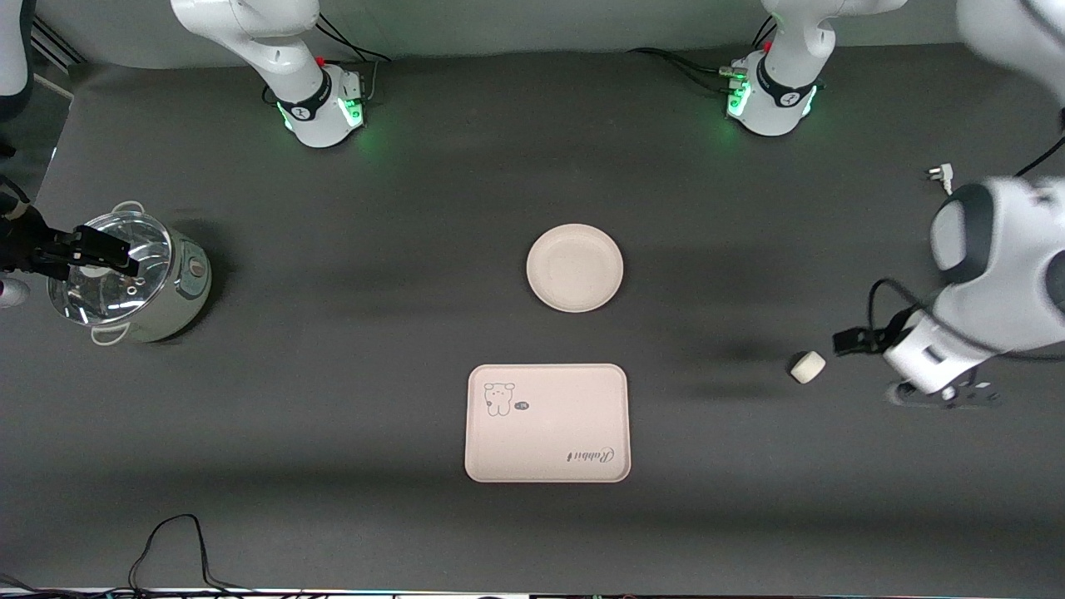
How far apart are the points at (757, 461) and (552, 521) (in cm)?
38.7
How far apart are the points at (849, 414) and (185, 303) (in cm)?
129.8
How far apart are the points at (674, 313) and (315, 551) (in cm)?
80.0
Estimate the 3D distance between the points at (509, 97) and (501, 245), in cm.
38.1
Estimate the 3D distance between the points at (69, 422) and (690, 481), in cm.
120.6
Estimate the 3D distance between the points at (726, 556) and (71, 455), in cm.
123.6
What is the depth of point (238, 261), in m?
1.175
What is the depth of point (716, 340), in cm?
106.6
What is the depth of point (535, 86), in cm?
129.0
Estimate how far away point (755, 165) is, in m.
1.199
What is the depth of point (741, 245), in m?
1.132
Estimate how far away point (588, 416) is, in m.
1.027
